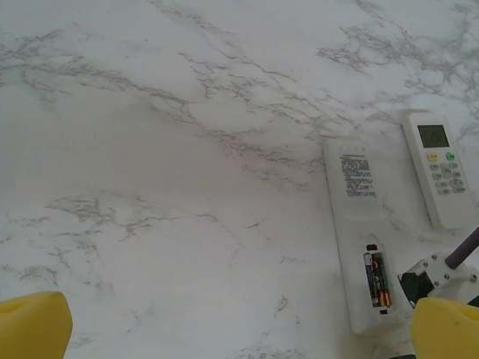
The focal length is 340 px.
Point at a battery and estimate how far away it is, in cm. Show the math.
Location: (375, 267)
Edge pixels: (372, 253), (383, 307)
Apparent span = √((383 − 372)² + (307 − 253)²) = 55 px
Actual span ≈ 4.7 cm
Depth = focal length × actual span / apparent span = 340 × 4.7 / 55 = 29.1 cm
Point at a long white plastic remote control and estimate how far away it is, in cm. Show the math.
Location: (444, 186)
Edge pixels: (422, 111), (457, 227)
Apparent span = √((457 − 422)² + (227 − 111)²) = 121 px
Actual span ≈ 13.2 cm
Depth = focal length × actual span / apparent span = 340 × 13.2 / 121 = 37.1 cm
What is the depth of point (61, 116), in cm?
28.0
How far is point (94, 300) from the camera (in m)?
0.25
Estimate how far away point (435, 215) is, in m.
0.35
